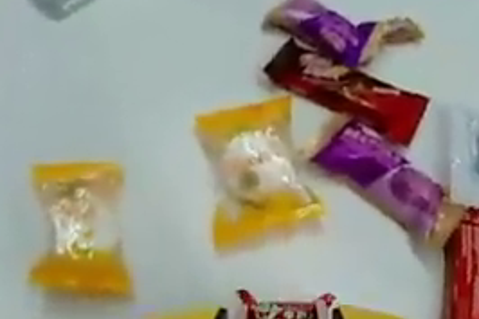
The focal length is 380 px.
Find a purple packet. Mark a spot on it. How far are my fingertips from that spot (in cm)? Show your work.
Where the fingertips would meet: pixel (312, 286), depth ~ 12.8 cm
Purple packet: pixel (352, 152), depth ~ 18.6 cm
Ahead = object depth - fingertip depth = 18.6 - 12.8 = 5.8 cm
Right of the fingertips ~ 2.4 cm
Down from the fingertips ~ -4.5 cm
Straight-line distance = sqrt(ahead**2 + right**2 + down**2) = sqrt(5.8**2 + 2.4**2 + (-4.5)**2) = 7.7 cm
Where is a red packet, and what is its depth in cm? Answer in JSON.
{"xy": [472, 296], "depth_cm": 14.4}
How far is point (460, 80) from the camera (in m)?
0.237
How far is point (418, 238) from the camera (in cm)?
17.4
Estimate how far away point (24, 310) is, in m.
0.148
